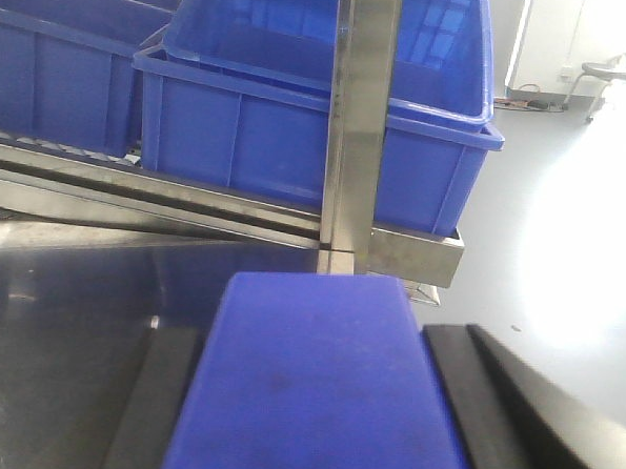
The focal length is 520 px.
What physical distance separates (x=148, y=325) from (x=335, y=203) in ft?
0.829

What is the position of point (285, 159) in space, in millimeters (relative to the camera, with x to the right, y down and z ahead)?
(-36, -98, 677)

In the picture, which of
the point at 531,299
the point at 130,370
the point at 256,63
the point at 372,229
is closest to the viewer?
the point at 130,370

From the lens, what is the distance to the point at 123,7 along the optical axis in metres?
0.865

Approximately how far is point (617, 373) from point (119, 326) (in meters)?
1.533

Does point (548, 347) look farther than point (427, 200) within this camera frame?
Yes

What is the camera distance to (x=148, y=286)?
552mm

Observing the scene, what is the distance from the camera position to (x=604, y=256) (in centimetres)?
218.6

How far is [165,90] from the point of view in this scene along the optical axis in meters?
0.651

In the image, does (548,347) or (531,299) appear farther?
(531,299)

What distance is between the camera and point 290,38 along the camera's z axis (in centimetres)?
90.4

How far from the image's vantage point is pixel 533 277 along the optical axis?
6.550 ft

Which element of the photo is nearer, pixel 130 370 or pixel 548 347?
pixel 130 370

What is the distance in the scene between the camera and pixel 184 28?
665 mm

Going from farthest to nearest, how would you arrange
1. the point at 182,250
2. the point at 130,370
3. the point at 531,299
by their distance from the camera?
the point at 531,299
the point at 182,250
the point at 130,370

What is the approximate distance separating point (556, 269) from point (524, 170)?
1.146 metres

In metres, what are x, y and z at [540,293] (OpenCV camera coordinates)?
(0.816, 0.213, 1.896)

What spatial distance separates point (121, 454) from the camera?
76 millimetres

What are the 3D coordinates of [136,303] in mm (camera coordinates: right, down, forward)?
(-177, 69, 525)

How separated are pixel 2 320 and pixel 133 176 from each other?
25.2 cm

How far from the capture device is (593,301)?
6.164 ft

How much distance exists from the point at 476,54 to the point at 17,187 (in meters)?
0.644

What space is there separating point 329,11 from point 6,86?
509 mm
